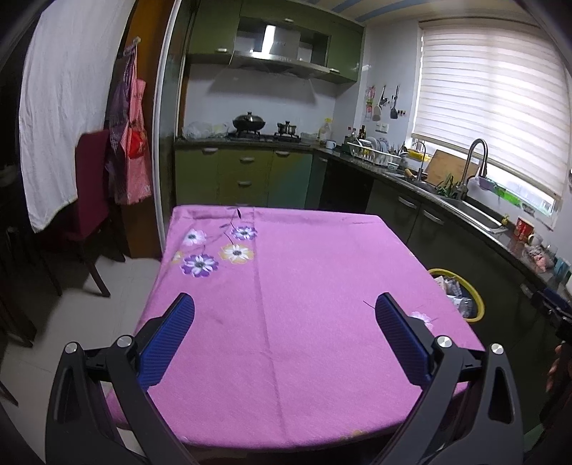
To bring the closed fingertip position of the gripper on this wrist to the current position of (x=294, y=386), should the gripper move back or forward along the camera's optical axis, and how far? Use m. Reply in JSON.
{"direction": "forward", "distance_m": 0.088}

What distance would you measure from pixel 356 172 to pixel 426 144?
2.398 ft

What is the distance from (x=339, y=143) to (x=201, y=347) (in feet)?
8.032

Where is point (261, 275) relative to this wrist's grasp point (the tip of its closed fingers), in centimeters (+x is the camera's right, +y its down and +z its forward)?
(-4.2, 4.1, 26.9)

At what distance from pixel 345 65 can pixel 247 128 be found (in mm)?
1260

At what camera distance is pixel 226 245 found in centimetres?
47.2

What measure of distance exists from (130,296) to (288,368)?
4.284 ft

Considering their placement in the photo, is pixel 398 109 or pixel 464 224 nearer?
pixel 464 224

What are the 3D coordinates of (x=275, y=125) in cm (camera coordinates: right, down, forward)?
(-9.1, -120.9, 223.2)

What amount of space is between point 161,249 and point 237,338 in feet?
4.521

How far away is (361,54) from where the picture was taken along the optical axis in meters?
1.674

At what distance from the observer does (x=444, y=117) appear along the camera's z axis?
46.68 inches

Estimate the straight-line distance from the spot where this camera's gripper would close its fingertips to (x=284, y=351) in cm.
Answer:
18.1

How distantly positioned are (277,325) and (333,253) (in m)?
0.244

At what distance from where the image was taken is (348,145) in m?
1.872

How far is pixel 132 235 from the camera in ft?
4.249

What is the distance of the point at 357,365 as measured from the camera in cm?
25.1

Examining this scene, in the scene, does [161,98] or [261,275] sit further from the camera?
[161,98]

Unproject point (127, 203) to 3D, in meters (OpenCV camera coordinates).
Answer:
(-0.914, -0.184, 1.043)

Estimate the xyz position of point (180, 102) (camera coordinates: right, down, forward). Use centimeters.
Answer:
(-100.5, -128.6, 168.6)

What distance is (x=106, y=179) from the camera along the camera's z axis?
0.986 m

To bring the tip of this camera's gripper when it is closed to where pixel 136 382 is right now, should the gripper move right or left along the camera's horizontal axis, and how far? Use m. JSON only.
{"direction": "left", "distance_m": 0.046}

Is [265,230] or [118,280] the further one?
[118,280]

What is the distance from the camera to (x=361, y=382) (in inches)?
8.92

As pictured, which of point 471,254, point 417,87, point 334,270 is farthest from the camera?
point 417,87

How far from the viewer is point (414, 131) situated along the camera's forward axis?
1.507m

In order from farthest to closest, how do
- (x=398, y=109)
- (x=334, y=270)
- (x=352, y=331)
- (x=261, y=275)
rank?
(x=398, y=109) > (x=334, y=270) > (x=261, y=275) > (x=352, y=331)
